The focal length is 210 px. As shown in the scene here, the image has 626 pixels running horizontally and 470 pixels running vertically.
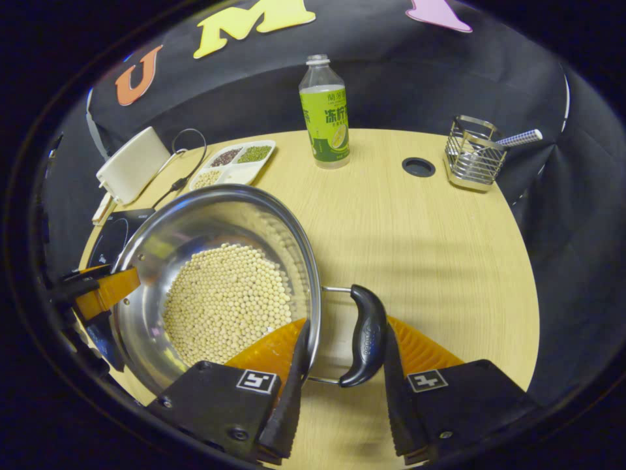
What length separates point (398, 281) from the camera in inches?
7.75

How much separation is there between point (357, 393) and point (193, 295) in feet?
0.698

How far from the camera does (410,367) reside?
0.069 m

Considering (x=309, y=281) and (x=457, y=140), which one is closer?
(x=309, y=281)

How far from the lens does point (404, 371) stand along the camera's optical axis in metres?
0.068

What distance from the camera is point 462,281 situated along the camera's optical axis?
0.177 meters

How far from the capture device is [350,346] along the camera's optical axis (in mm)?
168

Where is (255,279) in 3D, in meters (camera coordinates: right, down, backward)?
(-0.061, 0.052, -0.210)

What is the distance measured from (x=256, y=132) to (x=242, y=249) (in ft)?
1.576

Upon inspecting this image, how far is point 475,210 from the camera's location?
0.736 feet

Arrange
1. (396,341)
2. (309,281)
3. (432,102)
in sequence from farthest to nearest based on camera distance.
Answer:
(432,102)
(309,281)
(396,341)

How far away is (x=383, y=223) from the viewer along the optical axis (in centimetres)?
24.4

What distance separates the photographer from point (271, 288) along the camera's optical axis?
20.1cm

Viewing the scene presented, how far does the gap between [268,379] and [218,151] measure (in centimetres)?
54.7

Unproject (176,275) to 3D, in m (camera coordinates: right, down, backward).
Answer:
(-0.187, 0.058, -0.234)

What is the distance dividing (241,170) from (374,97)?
1.249 feet

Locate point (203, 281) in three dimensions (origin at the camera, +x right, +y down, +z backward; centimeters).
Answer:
(-13.2, 6.0, -22.0)

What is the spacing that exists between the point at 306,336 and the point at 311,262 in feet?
0.182

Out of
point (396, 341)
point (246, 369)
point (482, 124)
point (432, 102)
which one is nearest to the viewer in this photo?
point (246, 369)

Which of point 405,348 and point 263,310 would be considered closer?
point 405,348

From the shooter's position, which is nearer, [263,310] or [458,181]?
[263,310]

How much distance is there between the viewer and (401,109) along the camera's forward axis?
1.358 feet

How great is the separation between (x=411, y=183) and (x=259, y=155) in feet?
0.934
